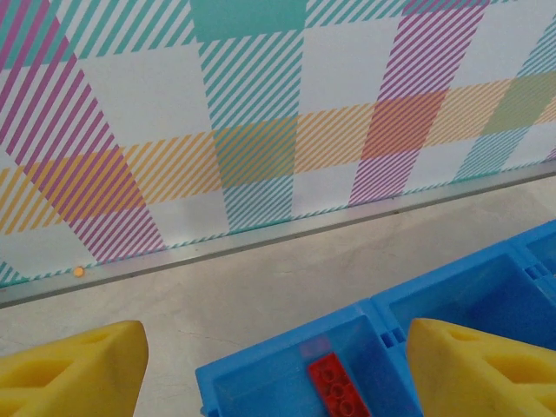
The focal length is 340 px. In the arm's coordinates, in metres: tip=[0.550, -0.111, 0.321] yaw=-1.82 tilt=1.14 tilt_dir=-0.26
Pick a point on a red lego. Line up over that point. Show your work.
Red lego: pixel (342, 400)
Spot straight below the gripper: below the image
Error right in the image ~ 0.070 m
Error up in the image ~ 0.029 m
Image right, in the arm's axes = (cos(yaw), sin(yaw)) = (cos(-1.82), sin(-1.82)) = (-0.247, -0.969)
Image up, in the arm's axes = (-sin(yaw), cos(yaw)) = (0.969, -0.247)
Move = error right * image right + error up * image up = 0.070 * (-0.247, -0.969) + 0.029 * (0.969, -0.247) = (0.011, -0.075) m
Target = tip + move = (0.550, -0.111) + (0.011, -0.075) = (0.561, -0.186) m
Length of the move = sqrt(0.011**2 + (-0.075)**2) = 0.076 m
Already lined up (within 0.02 m)? 0.076 >= 0.02, so no
